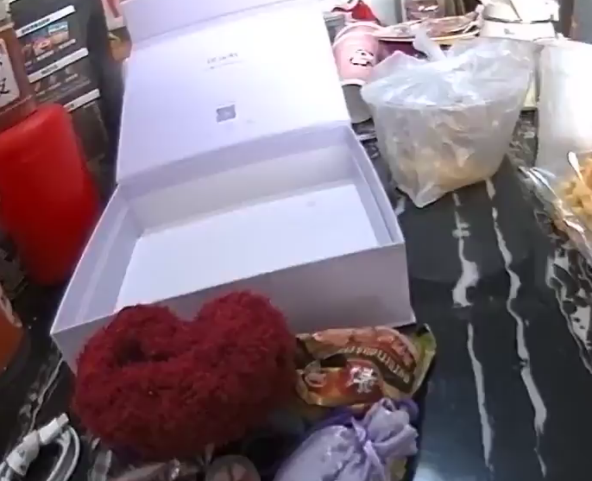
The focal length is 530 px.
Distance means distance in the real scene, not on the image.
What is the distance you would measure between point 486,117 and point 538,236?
10.8 centimetres

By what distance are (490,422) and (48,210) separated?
0.402 m

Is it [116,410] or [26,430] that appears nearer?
[116,410]

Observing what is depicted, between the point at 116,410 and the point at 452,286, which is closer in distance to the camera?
the point at 116,410

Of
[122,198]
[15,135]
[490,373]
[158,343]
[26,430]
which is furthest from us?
[122,198]

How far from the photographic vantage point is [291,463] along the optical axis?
21.4 cm

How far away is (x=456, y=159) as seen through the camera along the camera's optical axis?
423 mm

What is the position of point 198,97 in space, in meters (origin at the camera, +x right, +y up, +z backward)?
(-0.103, 0.148, -0.526)

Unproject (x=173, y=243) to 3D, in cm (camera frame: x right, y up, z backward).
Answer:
(-11.0, 0.1, -47.5)

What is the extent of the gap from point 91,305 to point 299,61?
0.313m

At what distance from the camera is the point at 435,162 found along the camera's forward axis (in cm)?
43.2

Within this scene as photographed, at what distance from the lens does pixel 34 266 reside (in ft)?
1.512

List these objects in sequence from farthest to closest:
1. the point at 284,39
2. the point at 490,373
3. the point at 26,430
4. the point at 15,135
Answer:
1. the point at 284,39
2. the point at 15,135
3. the point at 26,430
4. the point at 490,373

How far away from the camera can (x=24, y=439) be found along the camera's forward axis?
0.289 m

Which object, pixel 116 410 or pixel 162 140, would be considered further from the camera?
pixel 162 140

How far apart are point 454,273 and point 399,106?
15.2 cm

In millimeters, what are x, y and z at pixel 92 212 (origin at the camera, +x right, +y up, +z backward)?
(-195, 35, -486)

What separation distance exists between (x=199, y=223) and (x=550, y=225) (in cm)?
30.6

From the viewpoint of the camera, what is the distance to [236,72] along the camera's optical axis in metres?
0.537

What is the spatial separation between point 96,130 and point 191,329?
1.271 feet

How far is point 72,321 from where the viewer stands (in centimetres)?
33.2

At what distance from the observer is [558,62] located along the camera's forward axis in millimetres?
394

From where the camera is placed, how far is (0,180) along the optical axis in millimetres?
419
